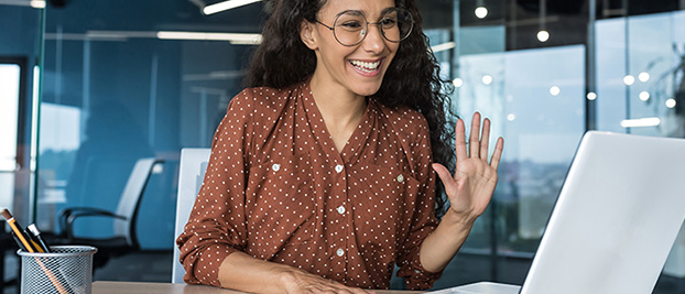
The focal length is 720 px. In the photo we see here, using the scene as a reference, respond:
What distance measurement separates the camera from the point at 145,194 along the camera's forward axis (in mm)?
4372

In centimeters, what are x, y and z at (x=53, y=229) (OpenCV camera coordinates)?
(-169, 48, 426)

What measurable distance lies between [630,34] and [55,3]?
3.36 m

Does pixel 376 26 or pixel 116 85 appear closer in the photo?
pixel 376 26

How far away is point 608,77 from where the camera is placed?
13.5ft

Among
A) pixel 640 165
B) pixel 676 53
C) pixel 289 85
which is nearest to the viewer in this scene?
pixel 640 165

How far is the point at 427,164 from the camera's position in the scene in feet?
5.86

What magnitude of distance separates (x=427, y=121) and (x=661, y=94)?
267 centimetres

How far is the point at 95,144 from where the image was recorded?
4301 mm

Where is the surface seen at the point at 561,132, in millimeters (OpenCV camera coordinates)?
(1288, -84, 4183)

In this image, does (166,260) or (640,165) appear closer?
(640,165)

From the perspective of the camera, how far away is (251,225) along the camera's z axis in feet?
5.33

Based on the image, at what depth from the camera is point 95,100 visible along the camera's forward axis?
430 cm

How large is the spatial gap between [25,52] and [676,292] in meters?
3.95

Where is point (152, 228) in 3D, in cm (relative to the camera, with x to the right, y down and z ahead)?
(-114, 49, 437)

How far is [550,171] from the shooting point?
4.23 m

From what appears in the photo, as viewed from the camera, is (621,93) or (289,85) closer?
(289,85)

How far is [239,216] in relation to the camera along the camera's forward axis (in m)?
1.59

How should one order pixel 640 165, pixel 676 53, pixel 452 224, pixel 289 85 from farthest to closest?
1. pixel 676 53
2. pixel 289 85
3. pixel 452 224
4. pixel 640 165

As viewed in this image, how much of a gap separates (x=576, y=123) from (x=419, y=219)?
2.68 metres

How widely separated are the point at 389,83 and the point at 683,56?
284 centimetres

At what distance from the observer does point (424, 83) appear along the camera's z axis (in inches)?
75.3

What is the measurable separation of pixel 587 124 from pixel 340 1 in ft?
9.40
